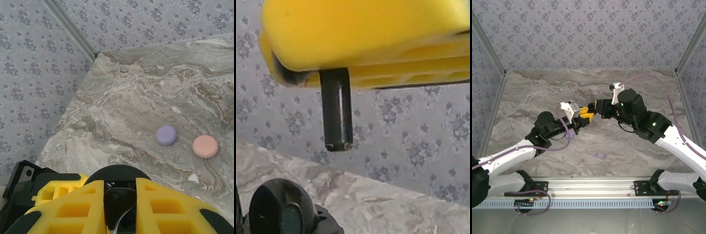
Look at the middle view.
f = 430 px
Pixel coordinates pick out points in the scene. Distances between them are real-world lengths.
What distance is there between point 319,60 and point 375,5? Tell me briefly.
I get 1.1 cm.
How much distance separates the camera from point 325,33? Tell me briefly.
I'd estimate 6.2 cm.
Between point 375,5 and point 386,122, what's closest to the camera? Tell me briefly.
It looks like point 375,5 is nearer.
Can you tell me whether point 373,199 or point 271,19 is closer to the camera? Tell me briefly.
Should be point 271,19.
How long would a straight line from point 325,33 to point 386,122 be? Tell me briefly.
Just about 66.3 cm.
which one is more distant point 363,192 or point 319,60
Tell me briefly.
Point 363,192 is the farther one.
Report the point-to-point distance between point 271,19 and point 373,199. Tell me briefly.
approx 60.6 cm
